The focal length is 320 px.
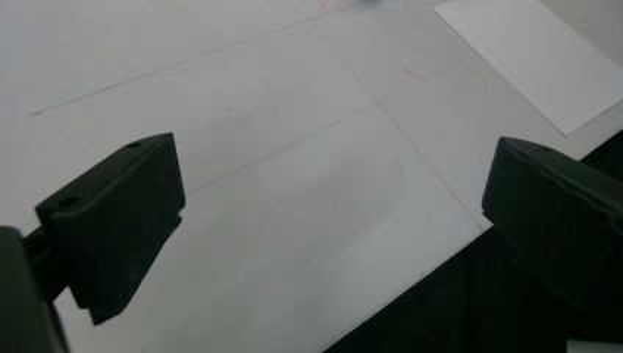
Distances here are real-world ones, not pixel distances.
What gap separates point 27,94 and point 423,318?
0.262 m

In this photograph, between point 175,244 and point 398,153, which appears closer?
point 175,244

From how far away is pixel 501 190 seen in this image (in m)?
0.084

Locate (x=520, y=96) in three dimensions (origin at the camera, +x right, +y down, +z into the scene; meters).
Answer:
(0.161, -0.062, 0.243)

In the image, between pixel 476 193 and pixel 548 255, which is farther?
pixel 476 193

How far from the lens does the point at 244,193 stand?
0.182 m

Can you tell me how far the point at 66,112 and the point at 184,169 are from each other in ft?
0.266

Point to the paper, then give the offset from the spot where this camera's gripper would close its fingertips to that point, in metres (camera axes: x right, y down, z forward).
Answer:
(532,59), offset (0.178, -0.092, 0.154)

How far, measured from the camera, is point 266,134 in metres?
0.201

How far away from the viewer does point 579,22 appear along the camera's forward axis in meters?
0.290

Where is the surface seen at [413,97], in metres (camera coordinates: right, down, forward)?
(0.073, -0.057, 0.229)

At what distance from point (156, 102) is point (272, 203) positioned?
0.329 ft

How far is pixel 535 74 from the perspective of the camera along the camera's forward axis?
25.5 centimetres

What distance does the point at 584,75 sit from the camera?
0.261 meters

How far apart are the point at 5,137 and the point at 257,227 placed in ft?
0.497

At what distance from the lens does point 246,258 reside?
0.548ft

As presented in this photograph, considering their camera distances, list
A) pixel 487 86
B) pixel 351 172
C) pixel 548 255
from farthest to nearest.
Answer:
pixel 487 86 → pixel 351 172 → pixel 548 255

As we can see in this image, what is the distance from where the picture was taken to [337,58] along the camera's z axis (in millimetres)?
237
